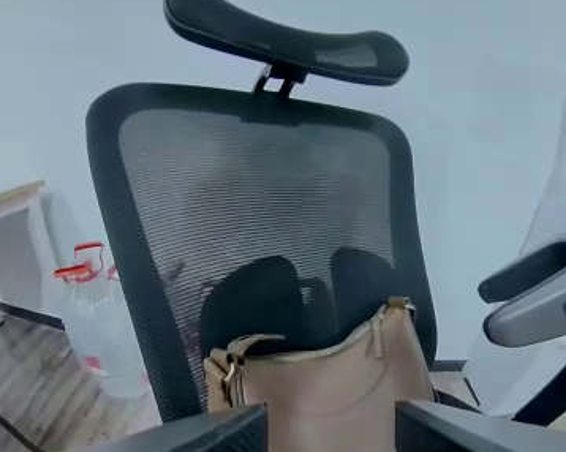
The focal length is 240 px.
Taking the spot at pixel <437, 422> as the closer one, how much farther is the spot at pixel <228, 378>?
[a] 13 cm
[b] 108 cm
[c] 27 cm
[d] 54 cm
[a] 13 cm
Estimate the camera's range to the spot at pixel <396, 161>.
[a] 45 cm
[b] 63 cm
[a] 45 cm
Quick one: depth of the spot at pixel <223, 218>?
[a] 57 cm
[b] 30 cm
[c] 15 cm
[b] 30 cm
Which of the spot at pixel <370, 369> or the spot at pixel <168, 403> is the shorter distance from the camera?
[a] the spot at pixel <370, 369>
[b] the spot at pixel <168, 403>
[b] the spot at pixel <168, 403>
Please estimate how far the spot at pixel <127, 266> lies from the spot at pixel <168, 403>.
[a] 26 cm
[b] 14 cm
[b] 14 cm
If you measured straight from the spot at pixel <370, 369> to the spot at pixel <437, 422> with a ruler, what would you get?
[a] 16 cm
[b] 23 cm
[b] 23 cm
